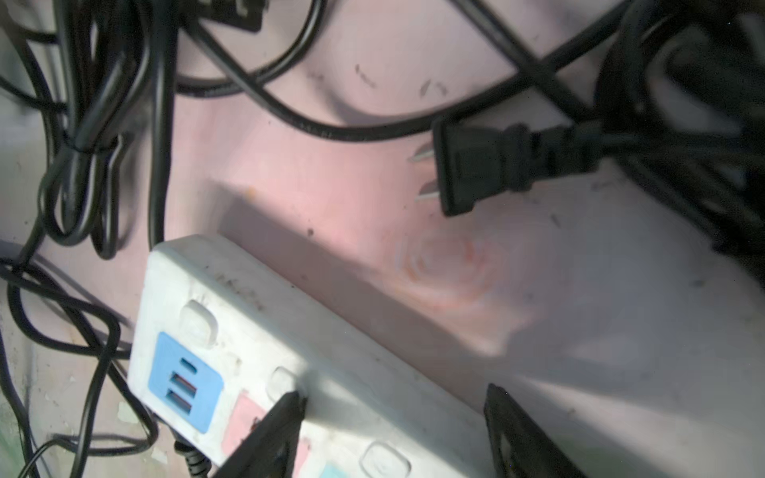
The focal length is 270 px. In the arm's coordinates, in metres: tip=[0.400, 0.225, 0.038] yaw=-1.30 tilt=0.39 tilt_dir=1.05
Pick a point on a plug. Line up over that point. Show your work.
Plug: pixel (527, 160)
Going straight down, the gripper lands at: (387, 400)
Gap right in the image ≈ 0.038 m
Gap up in the image ≈ 0.076 m
Image right, in the arm's axes = (cos(yaw), sin(yaw)) = (cos(-1.30), sin(-1.30)) = (0.267, -0.964)
Image up, in the arm's axes = (-sin(yaw), cos(yaw)) = (0.964, 0.267)
Move = gap right × image right + gap up × image up = 0.038 × (0.267, -0.964) + 0.076 × (0.964, 0.267) = (0.083, -0.016) m
New position = tip + move = (0.400, 0.225) + (0.083, -0.016) = (0.483, 0.209) m
Length of the move = √(0.083² + (-0.016)²) = 0.085 m
Lined up before the move (within 0.02 m)? 0.085 ≥ 0.02, so no
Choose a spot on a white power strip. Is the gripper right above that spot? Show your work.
White power strip: pixel (237, 341)
Going straight down, the gripper lands at: (387, 400)
Gap right in the image ≈ -0.052 m
Gap up in the image ≈ 0.019 m
Image right, in the arm's axes = (cos(yaw), sin(yaw)) = (cos(-1.30), sin(-1.30)) = (0.267, -0.964)
Image up, in the arm's axes = (-sin(yaw), cos(yaw)) = (0.964, 0.267)
Move = gap right × image right + gap up × image up = -0.052 × (0.267, -0.964) + 0.019 × (0.964, 0.267) = (0.004, 0.055) m
New position = tip + move = (0.400, 0.225) + (0.004, 0.055) = (0.404, 0.280) m
Length of the move = √(0.004² + 0.055²) = 0.055 m
Lined up (within 0.02 m)? 0.055 ≥ 0.02, so no
